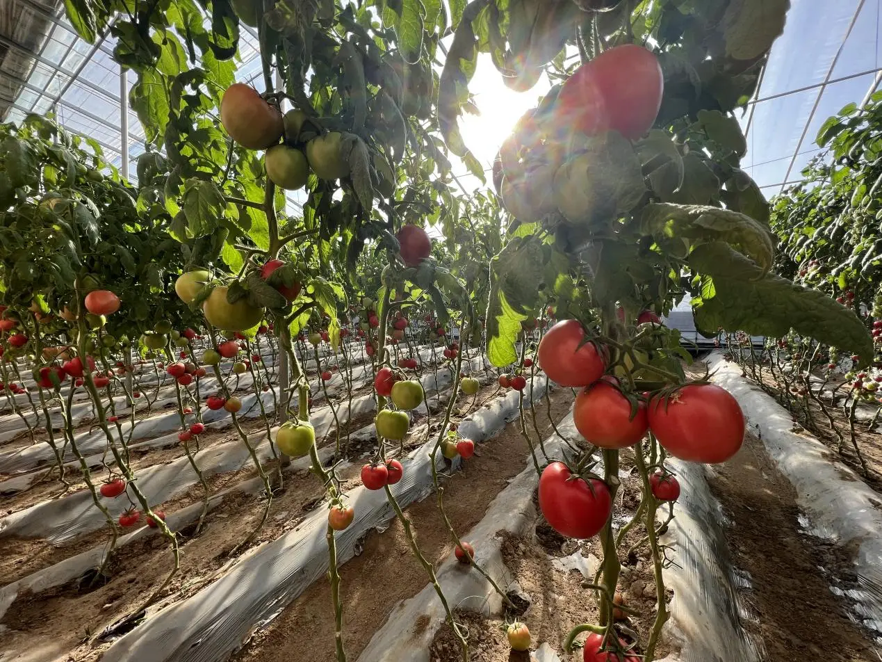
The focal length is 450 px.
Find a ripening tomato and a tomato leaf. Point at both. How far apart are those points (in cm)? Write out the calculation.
Ripening tomato: at (613, 94), depth ≈ 30.3 cm
Tomato leaf: at (769, 304), depth ≈ 28.4 cm
Offset in the image plane ≈ 17.1 cm
Depth offset = 30.3 − 28.4 = 1.9 cm
Total distance = √(offset in the image plane² + depth offset²) = √(17.1² + 1.9²) = 17.2 cm
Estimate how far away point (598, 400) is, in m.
0.337
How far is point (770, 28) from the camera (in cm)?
28.6
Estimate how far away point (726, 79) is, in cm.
35.4
